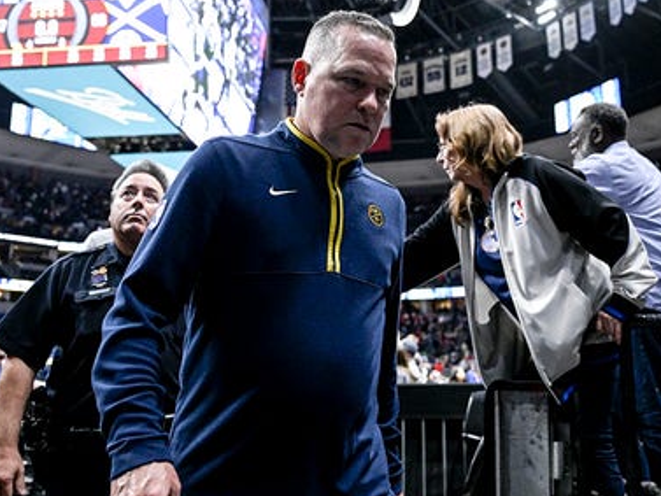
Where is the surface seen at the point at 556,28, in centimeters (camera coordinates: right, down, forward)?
(558, -540, 1793)

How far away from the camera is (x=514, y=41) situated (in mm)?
21891

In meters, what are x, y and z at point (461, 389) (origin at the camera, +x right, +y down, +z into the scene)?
(0.81, 0.88, 4.53)

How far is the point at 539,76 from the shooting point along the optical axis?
25.2m

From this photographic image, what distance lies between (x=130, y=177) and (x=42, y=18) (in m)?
7.25

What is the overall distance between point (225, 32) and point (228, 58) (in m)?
0.37

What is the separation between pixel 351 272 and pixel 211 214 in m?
0.31

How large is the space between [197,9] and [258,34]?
9.09 ft

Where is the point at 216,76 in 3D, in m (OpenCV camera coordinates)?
(-1.52, -2.30, 10.00)

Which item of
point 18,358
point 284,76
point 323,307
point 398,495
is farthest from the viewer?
point 284,76

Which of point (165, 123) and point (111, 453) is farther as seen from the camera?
point (165, 123)

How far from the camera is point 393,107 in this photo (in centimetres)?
2792

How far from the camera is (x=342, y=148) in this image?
1.62 m

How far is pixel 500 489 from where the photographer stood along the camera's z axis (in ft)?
8.27

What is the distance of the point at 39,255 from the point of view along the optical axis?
100ft

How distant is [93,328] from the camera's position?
2.40 m

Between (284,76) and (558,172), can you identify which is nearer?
(558,172)

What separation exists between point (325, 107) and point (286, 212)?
261 millimetres

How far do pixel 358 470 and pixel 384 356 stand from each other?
39 cm

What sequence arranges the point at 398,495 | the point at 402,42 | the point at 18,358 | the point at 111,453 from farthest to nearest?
1. the point at 402,42
2. the point at 18,358
3. the point at 398,495
4. the point at 111,453

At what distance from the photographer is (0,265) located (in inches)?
1106

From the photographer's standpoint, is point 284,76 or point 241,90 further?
point 284,76

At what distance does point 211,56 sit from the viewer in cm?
978
